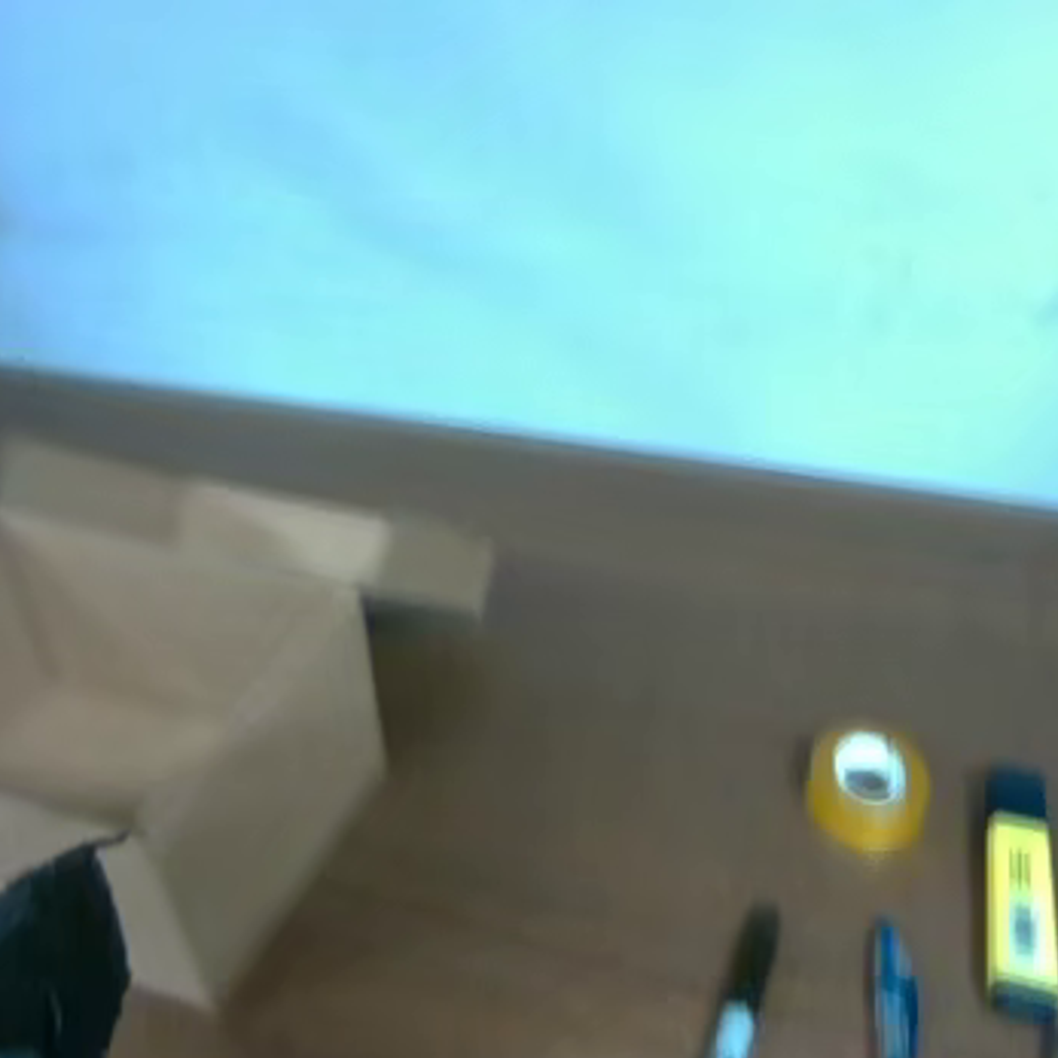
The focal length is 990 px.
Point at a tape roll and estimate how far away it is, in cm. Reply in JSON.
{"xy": [867, 763], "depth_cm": 45.5}
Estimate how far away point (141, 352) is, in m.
0.791
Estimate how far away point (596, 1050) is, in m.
0.358
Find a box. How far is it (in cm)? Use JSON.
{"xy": [80, 681], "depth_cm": 50.3}
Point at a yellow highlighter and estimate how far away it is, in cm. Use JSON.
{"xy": [1022, 931], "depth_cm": 38.5}
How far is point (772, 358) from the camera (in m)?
0.665
